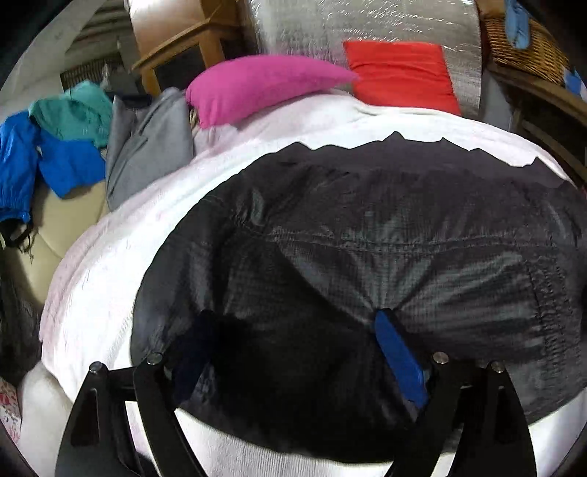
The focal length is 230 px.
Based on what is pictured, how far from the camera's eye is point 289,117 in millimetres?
460

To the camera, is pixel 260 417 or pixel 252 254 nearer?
pixel 260 417

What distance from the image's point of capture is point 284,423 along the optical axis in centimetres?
8.2

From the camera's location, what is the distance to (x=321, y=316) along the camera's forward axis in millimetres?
114

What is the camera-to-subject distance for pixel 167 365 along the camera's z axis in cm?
6.4

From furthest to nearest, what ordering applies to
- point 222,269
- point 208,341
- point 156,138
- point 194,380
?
point 156,138 → point 222,269 → point 208,341 → point 194,380

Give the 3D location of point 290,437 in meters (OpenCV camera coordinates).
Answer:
(-0.002, 0.086, 0.077)

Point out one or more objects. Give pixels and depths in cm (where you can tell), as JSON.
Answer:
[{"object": "red pillow", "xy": [400, 73], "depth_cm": 52.2}, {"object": "grey garment", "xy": [150, 147], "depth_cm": 43.2}, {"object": "white bed cover", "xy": [110, 279], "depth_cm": 22.8}, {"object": "large black ripstop jacket", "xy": [367, 228]}, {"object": "pink pillow", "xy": [264, 84], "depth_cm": 37.4}]

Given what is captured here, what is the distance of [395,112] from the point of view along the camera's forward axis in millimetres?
473

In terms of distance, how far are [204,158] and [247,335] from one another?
476mm

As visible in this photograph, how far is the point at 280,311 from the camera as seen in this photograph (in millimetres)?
116

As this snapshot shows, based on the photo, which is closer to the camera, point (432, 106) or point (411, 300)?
point (411, 300)

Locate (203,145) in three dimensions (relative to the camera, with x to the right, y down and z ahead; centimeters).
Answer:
(-23.5, -27.3, 50.5)

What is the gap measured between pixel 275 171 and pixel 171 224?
0.544 ft

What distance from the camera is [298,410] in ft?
0.279

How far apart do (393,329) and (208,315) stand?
88mm

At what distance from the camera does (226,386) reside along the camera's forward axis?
0.095m

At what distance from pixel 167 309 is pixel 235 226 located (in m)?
0.076
